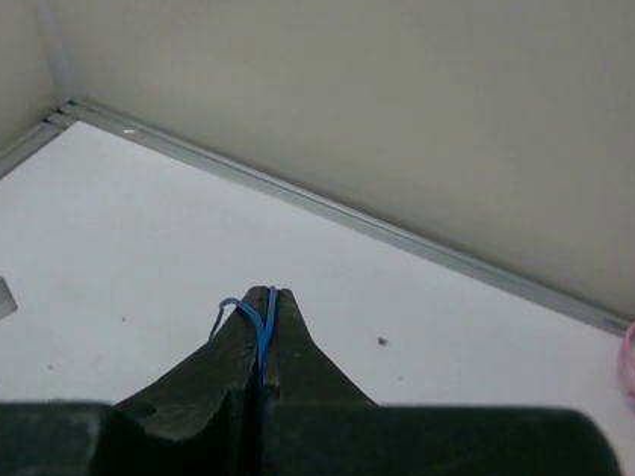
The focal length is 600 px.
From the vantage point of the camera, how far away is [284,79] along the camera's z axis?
29.50 inches

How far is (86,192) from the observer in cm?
81.0

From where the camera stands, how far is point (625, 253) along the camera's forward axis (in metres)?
0.689

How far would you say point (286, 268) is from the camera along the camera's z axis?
0.750 metres

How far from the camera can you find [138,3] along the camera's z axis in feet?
2.552

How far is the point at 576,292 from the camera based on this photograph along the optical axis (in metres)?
0.761

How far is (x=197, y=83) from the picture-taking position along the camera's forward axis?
82.8 cm

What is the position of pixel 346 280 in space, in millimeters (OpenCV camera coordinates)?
(36, 52, 745)

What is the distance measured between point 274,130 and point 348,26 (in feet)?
0.672

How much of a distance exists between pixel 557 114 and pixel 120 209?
55.1 centimetres

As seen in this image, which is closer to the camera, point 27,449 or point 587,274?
point 27,449

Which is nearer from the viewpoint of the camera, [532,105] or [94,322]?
[532,105]

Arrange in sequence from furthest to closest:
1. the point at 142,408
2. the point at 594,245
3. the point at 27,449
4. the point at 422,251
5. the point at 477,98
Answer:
1. the point at 422,251
2. the point at 594,245
3. the point at 477,98
4. the point at 142,408
5. the point at 27,449

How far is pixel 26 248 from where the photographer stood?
0.733m

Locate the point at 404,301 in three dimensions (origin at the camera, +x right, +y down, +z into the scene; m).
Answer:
(0.105, 0.077, 0.730)

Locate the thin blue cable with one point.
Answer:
(269, 316)

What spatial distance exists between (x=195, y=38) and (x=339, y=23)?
0.713 ft

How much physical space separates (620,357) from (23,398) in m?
0.650
